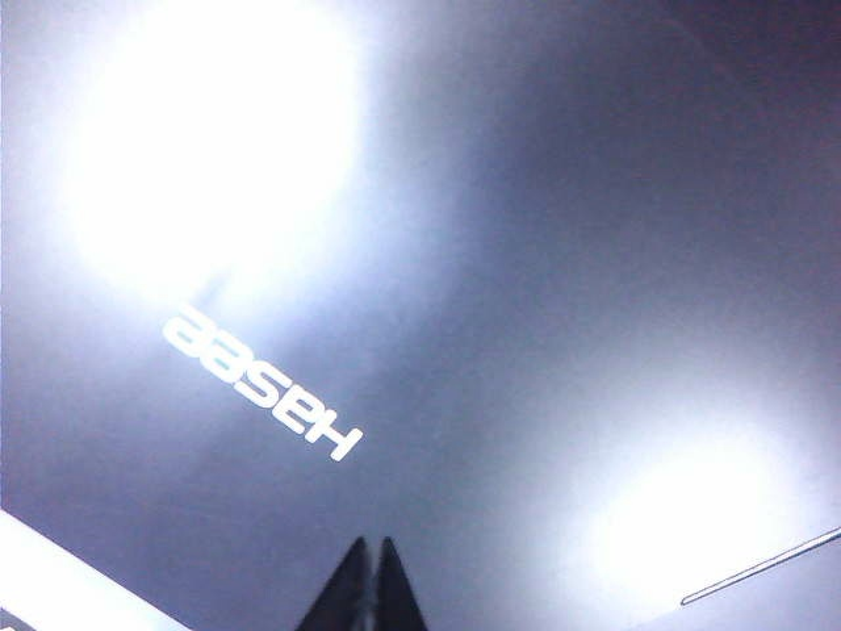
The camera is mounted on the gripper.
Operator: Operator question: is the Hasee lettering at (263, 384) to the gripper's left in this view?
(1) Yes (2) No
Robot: (1) Yes
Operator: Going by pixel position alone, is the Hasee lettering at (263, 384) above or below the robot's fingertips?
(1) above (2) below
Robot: (1) above
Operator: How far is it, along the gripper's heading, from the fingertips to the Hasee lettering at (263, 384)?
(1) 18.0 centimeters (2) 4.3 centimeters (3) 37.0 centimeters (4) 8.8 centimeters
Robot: (2) 4.3 centimeters
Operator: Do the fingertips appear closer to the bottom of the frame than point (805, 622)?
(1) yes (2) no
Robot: (2) no
